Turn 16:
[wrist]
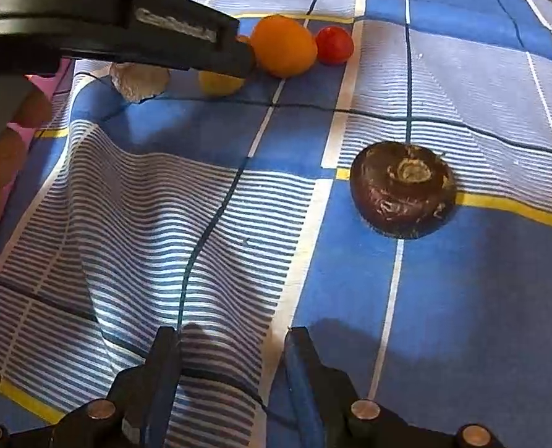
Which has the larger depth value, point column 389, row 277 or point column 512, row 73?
point column 512, row 73

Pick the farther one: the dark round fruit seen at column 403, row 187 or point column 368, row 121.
point column 368, row 121

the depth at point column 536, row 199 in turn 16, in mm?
152

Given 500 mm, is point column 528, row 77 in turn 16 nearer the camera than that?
Yes

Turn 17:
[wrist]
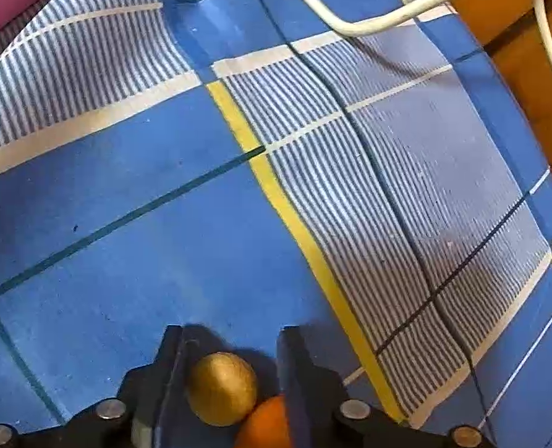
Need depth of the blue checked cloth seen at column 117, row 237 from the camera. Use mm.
119

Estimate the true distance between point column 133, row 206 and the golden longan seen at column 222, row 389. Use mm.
68

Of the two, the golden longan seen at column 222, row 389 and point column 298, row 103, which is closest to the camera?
golden longan seen at column 222, row 389

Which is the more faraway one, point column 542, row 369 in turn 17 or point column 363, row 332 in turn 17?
point column 542, row 369 in turn 17

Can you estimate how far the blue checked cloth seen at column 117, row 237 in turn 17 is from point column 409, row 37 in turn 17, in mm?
192

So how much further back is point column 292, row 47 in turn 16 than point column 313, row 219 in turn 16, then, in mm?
38

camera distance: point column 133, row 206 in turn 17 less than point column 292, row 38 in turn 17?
Yes

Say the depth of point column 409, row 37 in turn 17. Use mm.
196

